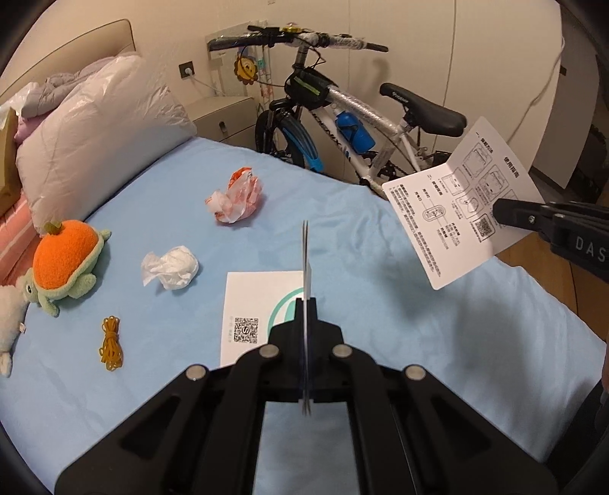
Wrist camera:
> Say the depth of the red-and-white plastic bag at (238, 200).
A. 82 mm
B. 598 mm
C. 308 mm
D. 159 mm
C
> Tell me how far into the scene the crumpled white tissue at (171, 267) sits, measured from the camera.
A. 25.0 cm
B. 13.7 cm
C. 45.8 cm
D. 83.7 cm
A
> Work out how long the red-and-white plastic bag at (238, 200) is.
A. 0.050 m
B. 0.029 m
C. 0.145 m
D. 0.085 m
D
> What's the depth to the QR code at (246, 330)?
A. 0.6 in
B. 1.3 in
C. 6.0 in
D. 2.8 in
C
